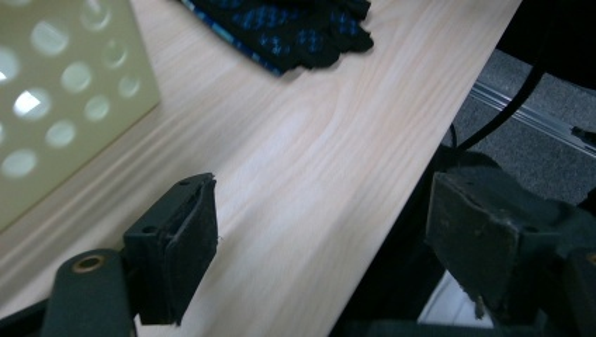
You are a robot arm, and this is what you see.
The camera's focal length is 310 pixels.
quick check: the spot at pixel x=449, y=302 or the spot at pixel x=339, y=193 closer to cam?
The spot at pixel x=339, y=193
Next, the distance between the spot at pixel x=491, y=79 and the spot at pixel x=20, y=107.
Approx. 145.5cm
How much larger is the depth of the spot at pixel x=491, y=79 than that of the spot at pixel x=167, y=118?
Approx. 107.4cm
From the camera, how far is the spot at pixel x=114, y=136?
Approx. 12.8cm
